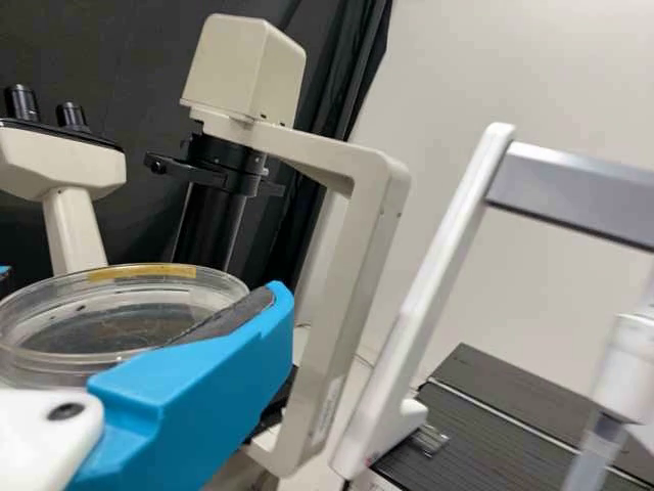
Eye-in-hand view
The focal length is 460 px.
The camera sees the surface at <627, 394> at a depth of 25.3 centimetres.
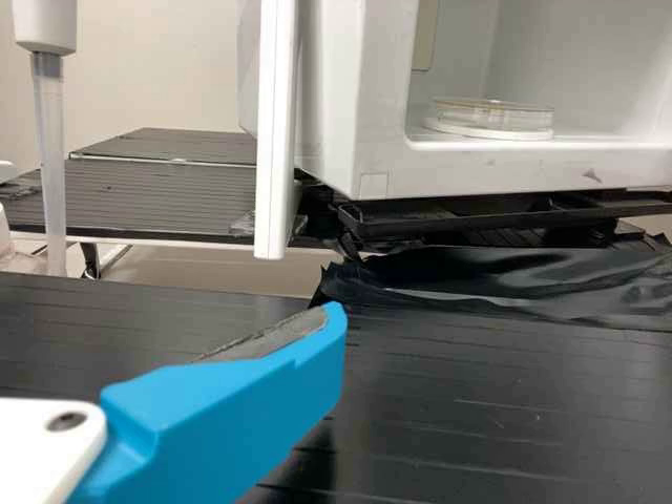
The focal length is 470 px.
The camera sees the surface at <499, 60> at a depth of 55.2 centimetres.
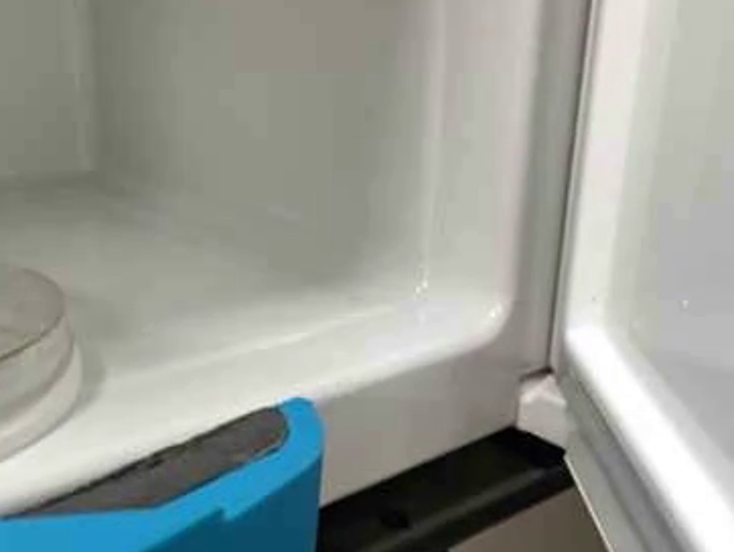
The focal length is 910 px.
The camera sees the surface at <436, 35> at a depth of 26.1 centimetres.
